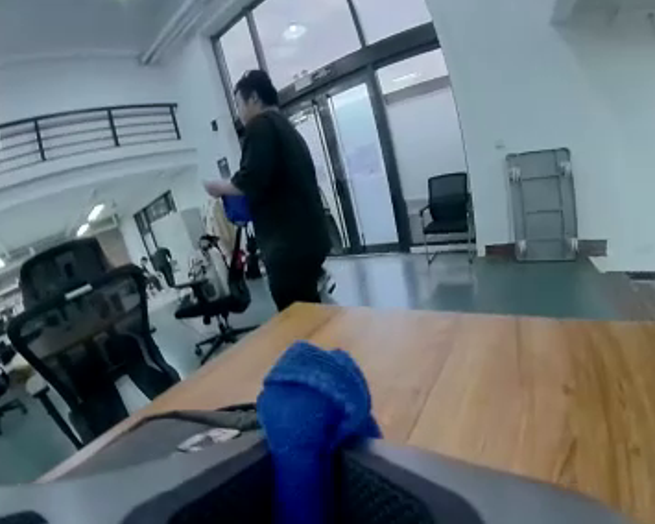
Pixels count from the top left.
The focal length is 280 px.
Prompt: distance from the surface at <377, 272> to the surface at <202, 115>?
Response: The surface at <202, 115> lies at a distance from the surface at <377, 272> of about 434.7 cm.

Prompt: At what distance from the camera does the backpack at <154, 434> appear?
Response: The estimated depth of the backpack at <154, 434> from the camera is 25.4 cm.

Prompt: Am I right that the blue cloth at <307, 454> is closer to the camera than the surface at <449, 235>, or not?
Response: Yes.

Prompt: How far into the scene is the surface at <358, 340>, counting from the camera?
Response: The z-distance from the camera to the surface at <358, 340> is 53.8 cm.

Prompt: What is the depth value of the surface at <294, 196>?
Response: The camera sees the surface at <294, 196> at a depth of 115.0 cm.

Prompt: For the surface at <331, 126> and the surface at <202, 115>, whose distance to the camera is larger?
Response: As for the surface at <331, 126> and the surface at <202, 115>, the farther away is the surface at <202, 115>.

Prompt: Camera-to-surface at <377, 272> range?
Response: The surface at <377, 272> has a depth from the camera of 345.7 cm.

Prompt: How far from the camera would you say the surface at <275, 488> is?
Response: Relative to the camera, the surface at <275, 488> sits at a depth of 7.1 cm.

